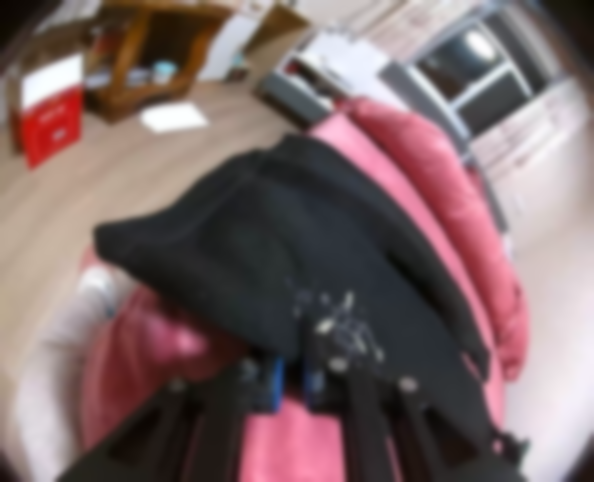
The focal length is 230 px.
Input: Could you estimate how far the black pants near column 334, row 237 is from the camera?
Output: Around 211 millimeters.
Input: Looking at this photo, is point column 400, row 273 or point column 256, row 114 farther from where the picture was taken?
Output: Point column 256, row 114.
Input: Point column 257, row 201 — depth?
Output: Around 186 millimeters.
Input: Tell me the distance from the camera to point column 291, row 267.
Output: Around 163 millimeters.
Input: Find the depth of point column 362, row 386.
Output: Around 63 millimeters.
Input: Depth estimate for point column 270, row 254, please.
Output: Around 157 millimeters.
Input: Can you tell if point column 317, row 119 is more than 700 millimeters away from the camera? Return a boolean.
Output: True
